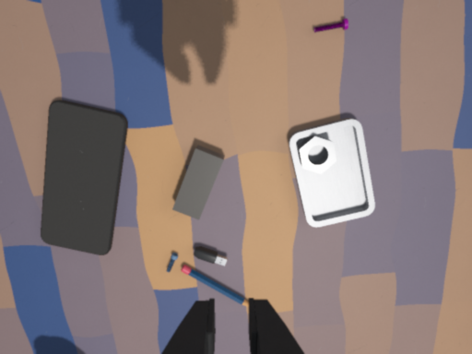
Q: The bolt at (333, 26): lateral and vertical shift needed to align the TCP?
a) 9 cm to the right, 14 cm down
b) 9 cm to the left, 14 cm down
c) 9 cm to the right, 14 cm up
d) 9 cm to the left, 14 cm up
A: c)
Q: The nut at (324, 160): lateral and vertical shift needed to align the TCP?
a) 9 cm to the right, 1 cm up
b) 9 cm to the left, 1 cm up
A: a)
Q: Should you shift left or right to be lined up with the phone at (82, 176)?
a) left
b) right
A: a)
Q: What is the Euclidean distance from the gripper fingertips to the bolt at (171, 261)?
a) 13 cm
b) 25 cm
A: b)
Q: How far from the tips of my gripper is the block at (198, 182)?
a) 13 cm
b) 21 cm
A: b)
